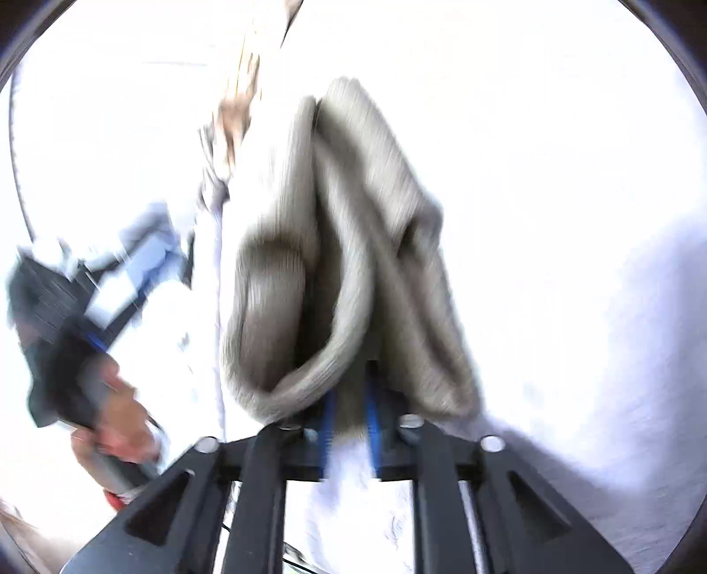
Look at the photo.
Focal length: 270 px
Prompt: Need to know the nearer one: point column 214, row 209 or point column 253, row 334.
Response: Closer: point column 253, row 334

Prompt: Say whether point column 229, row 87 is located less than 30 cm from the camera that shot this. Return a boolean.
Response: false

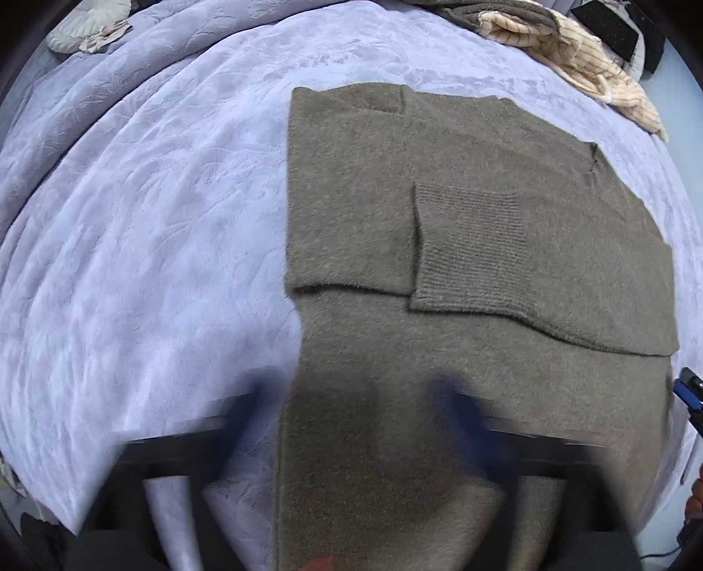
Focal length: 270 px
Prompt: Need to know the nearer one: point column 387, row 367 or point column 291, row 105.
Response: Closer: point column 387, row 367

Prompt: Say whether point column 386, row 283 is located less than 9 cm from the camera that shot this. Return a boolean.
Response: false

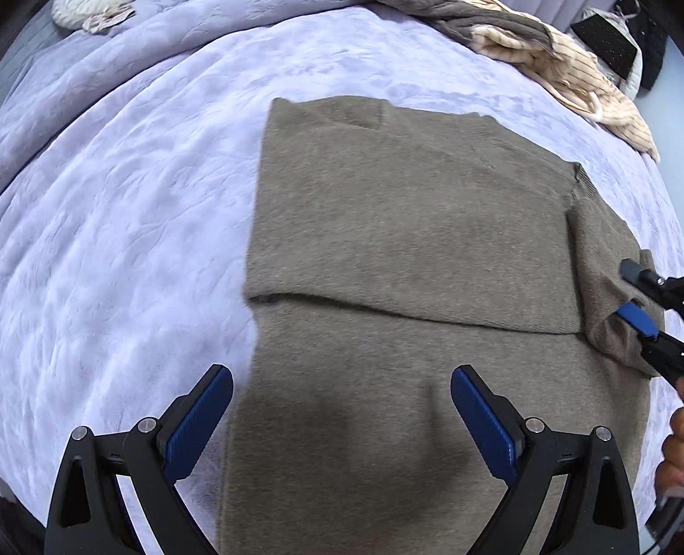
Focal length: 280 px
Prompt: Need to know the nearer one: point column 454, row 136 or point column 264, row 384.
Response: Closer: point column 264, row 384

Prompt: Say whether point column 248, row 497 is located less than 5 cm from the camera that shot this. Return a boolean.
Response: false

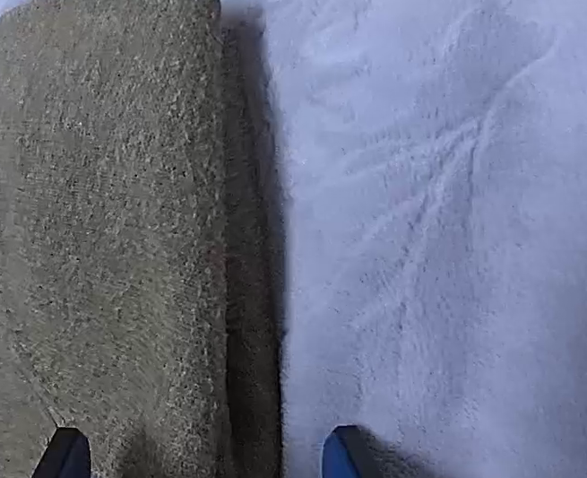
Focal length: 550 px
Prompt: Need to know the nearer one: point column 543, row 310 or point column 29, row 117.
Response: Closer: point column 543, row 310

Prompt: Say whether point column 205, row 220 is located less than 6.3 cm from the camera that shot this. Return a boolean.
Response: false

